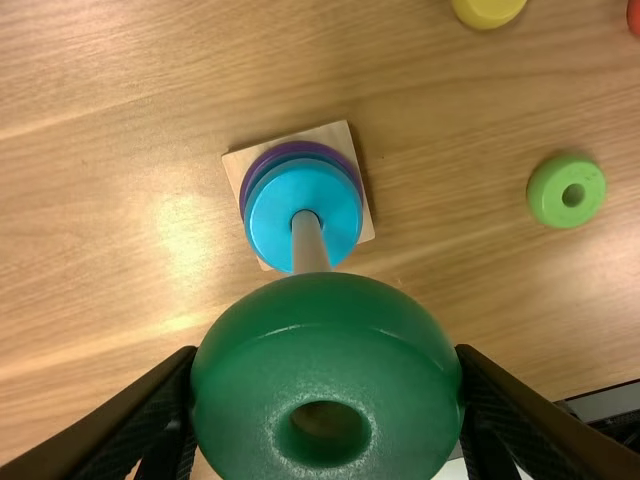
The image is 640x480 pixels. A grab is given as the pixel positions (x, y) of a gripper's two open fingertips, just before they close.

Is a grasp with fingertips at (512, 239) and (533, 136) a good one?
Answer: No

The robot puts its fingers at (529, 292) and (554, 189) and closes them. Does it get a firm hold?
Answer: No

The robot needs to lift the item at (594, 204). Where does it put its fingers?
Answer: [[538, 235], [582, 141]]

